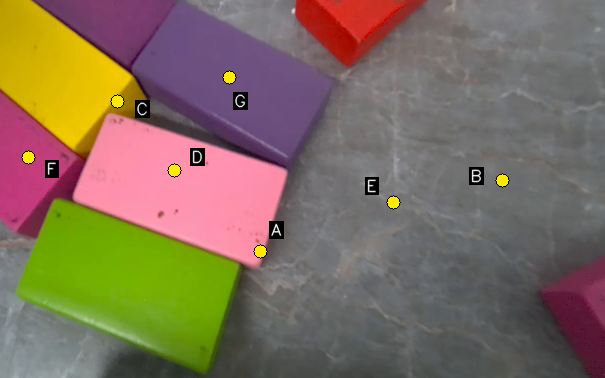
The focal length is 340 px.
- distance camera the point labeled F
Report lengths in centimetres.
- 9.3 cm.
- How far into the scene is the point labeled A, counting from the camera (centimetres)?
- 9.4 cm.
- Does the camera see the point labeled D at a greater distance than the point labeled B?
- No.
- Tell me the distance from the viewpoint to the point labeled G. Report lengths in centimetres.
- 10.7 cm.
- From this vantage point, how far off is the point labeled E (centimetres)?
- 11.8 cm.
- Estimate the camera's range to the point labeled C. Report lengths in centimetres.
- 10.4 cm.
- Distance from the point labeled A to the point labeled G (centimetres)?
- 5.3 cm.
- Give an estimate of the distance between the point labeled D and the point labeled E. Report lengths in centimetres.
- 7.2 cm.
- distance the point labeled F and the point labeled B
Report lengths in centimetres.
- 15.3 cm.
